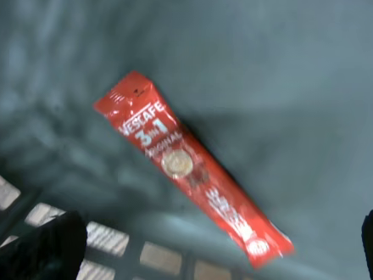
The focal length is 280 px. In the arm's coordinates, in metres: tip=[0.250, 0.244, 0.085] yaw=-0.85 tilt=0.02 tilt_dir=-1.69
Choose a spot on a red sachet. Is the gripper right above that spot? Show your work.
Red sachet: pixel (188, 177)
Going straight down, the gripper lands at: (223, 133)
Gap right in the image: about -0.021 m
Gap up in the image: about -0.025 m
Image right, in the arm's axes = (cos(yaw), sin(yaw)) = (cos(-0.85), sin(-0.85)) = (0.660, -0.751)
Image up, in the arm's axes = (-sin(yaw), cos(yaw)) = (0.751, 0.660)
Move = gap right * image right + gap up * image up = -0.021 * (0.660, -0.751) + (-0.025) * (0.751, 0.660) = (-0.033, -0.001) m
New position = tip + move = (0.250, 0.244) + (-0.033, -0.001) = (0.217, 0.243) m
Distance to move = sqrt((-0.033)^2 + (-0.001)^2) = 0.033 m
Lined up (within 0.02 m)? 0.033 >= 0.02, so no
